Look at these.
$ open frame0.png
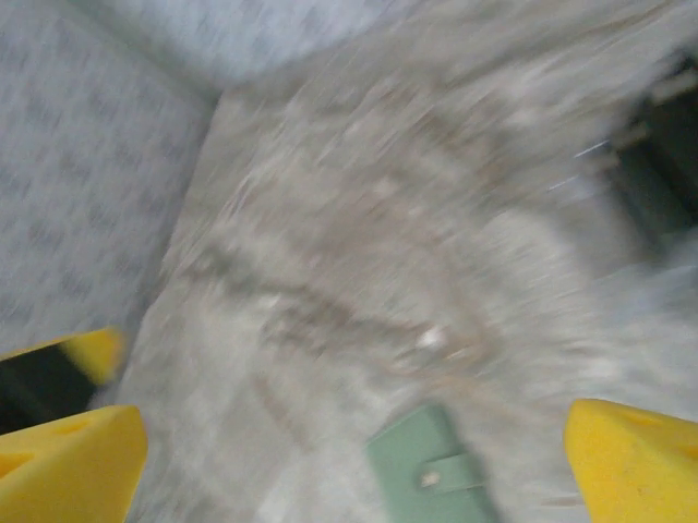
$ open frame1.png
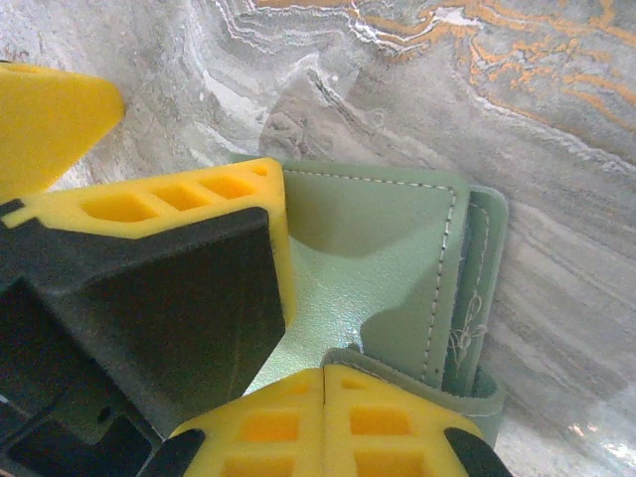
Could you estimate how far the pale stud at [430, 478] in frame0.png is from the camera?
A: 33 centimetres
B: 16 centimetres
A: 33 centimetres
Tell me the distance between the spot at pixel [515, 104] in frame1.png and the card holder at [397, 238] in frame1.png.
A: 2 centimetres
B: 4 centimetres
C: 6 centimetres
B: 4 centimetres
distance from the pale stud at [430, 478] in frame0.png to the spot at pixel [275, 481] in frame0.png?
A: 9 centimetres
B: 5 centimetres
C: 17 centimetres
C: 17 centimetres
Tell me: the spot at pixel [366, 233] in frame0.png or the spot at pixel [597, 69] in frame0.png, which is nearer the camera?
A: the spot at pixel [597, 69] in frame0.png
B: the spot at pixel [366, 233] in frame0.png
A: the spot at pixel [597, 69] in frame0.png
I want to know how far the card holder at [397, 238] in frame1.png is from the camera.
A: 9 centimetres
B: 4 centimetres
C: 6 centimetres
A: 9 centimetres
